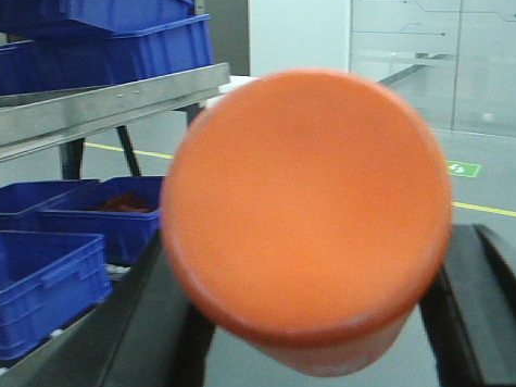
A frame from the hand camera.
How far should the jaws open to grab the small bright orange capacitor cylinder?
Answer:
The true width of the small bright orange capacitor cylinder is 4.3 cm.
depth of the broad shiny lip
Answer:
Along the camera's viewing axis, the broad shiny lip is 102.6 cm out.
